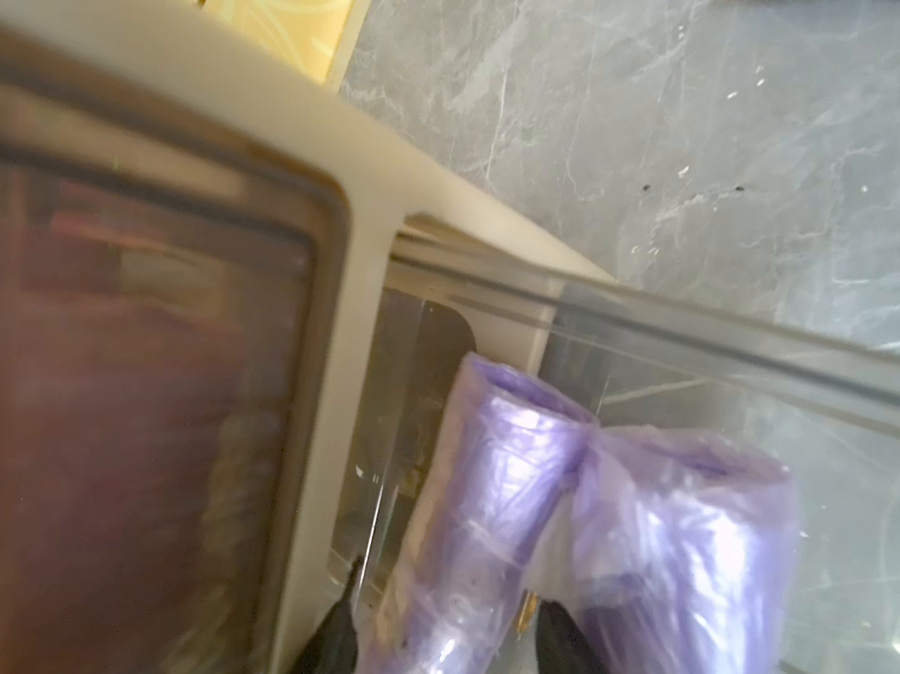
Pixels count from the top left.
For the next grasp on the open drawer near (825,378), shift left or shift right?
Right

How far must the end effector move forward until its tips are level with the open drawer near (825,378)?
0.077 m

